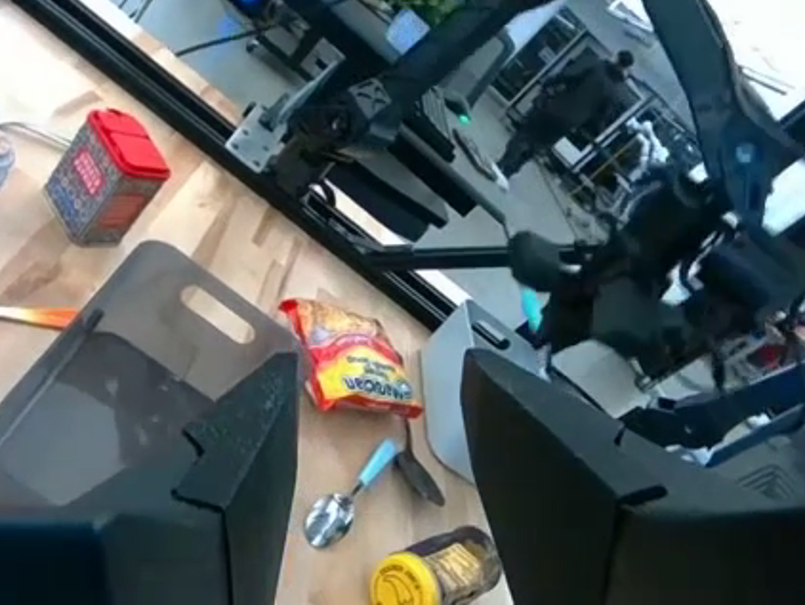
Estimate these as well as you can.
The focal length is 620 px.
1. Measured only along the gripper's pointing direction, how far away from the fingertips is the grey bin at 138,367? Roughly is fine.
0.27 m
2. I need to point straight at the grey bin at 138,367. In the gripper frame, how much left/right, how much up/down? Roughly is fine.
left by 0.14 m and down by 0.15 m
